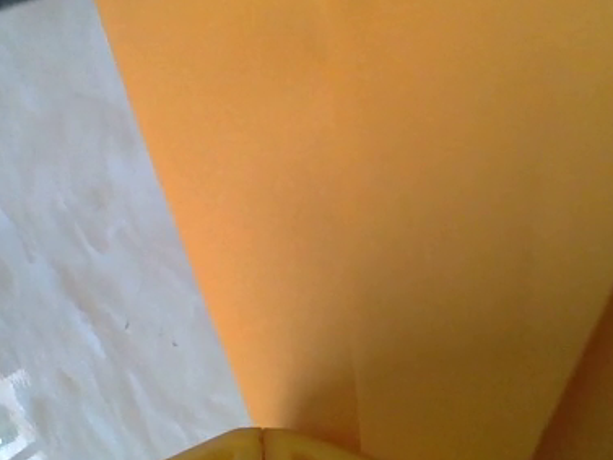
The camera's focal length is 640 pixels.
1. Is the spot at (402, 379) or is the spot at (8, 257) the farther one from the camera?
spot at (8, 257)
